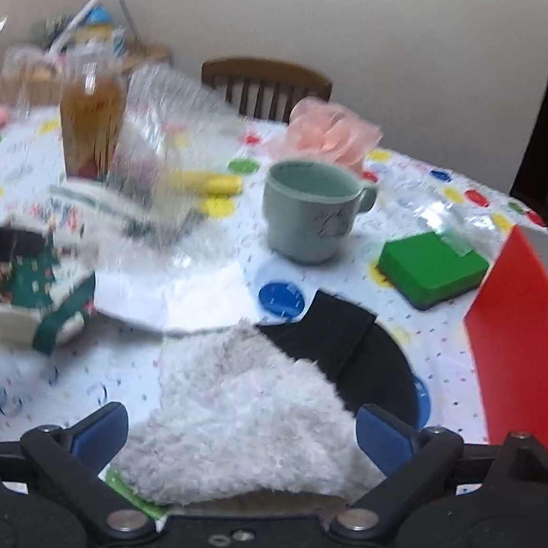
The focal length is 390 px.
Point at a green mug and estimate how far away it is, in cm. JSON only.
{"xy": [311, 210], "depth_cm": 30.4}
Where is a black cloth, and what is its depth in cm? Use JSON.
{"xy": [348, 341], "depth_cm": 25.4}
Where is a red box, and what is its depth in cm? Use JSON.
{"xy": [531, 337], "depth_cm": 20.8}
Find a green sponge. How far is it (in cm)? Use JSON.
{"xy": [431, 268], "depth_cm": 32.2}
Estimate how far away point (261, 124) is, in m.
0.630
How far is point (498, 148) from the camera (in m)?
1.046
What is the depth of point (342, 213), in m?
0.311
